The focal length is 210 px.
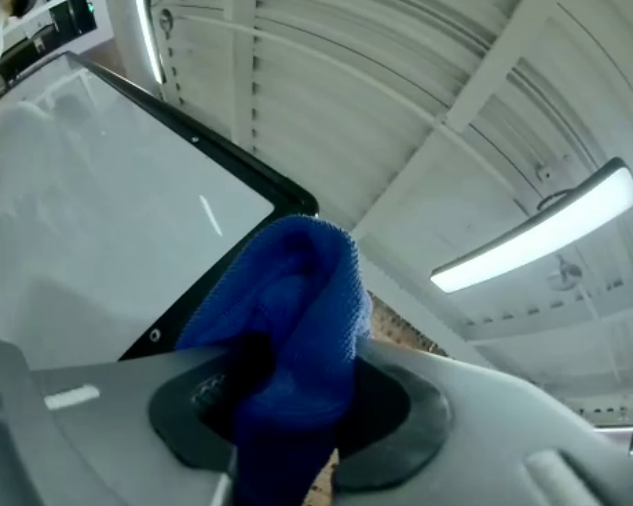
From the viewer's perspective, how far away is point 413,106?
2.477ft

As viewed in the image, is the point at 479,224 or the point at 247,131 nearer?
the point at 479,224

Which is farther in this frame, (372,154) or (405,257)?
(405,257)

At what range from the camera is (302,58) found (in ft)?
3.232

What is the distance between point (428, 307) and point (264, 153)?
6.980ft

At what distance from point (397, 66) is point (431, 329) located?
6.341 ft

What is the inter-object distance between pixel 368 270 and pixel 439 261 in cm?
57.7

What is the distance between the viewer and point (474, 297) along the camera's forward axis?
154.8 centimetres

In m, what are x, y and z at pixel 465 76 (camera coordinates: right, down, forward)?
(0.688, -0.766, 0.637)

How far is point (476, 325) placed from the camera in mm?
1773

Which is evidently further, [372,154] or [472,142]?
[372,154]

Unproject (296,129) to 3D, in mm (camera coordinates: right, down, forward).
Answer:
(-149, -965, 1468)

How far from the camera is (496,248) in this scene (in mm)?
775

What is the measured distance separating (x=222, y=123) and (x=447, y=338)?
3.134m

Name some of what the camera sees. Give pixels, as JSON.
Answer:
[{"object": "blue cloth", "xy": [297, 293]}]

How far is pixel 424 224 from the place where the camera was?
137.7 cm

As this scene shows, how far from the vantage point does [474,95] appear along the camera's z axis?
561 millimetres

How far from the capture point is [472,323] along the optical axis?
179.5 cm
